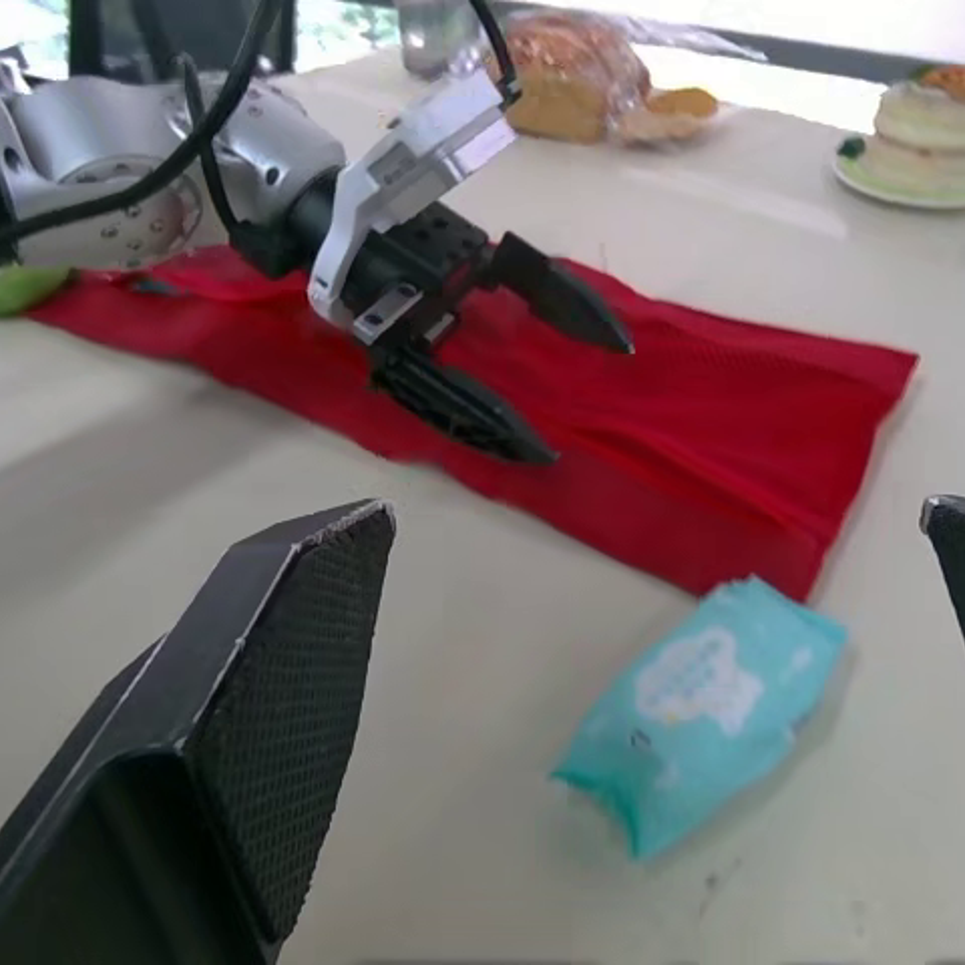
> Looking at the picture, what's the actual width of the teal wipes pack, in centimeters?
5 cm
